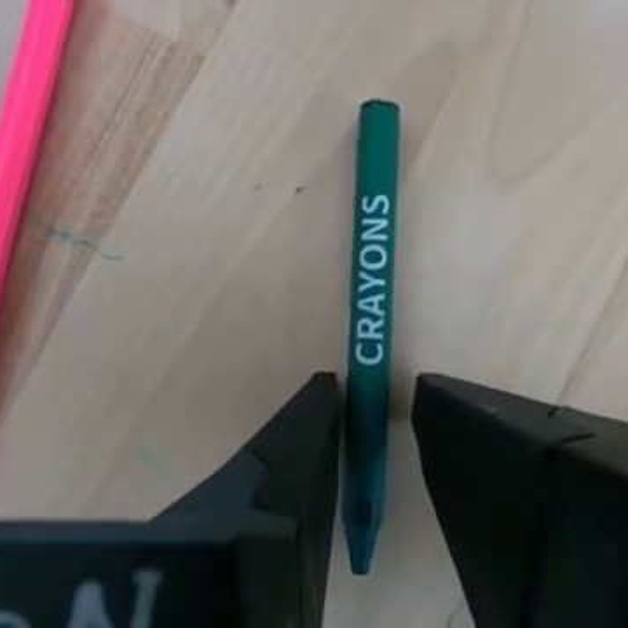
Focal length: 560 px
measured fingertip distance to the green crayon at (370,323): 2 cm
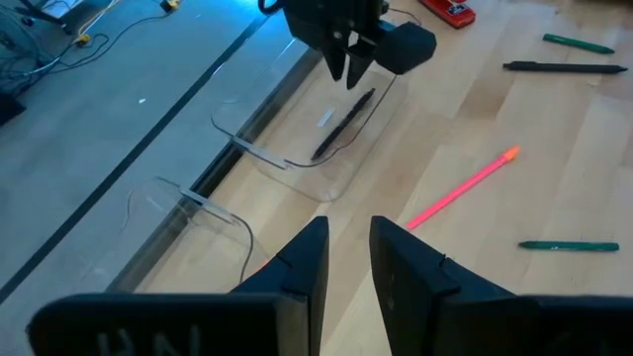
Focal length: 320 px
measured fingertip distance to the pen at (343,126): 37 cm
